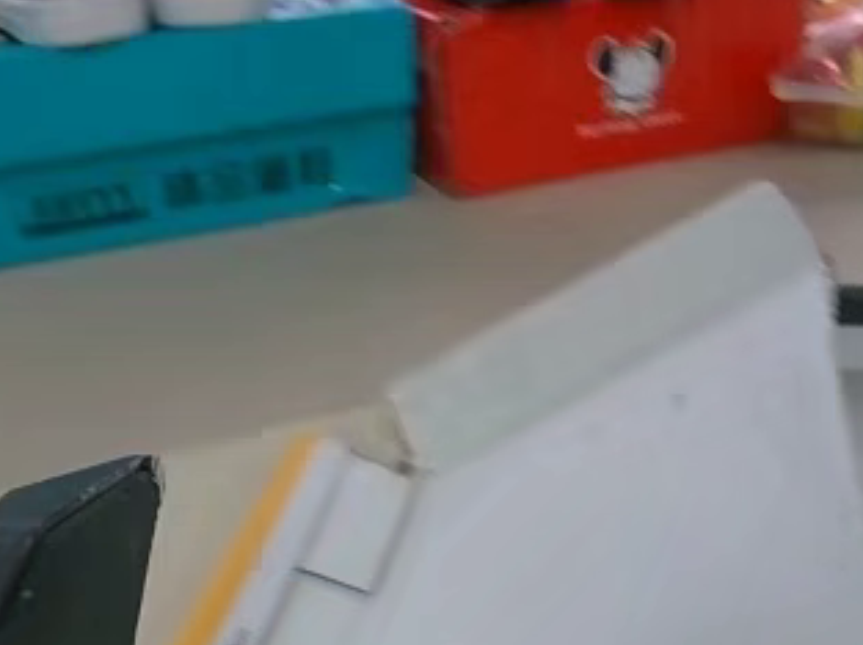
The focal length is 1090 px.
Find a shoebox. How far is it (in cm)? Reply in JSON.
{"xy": [166, 133], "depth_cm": 42.2}
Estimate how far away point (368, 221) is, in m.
0.48
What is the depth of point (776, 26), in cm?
50.1
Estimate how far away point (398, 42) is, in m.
0.44
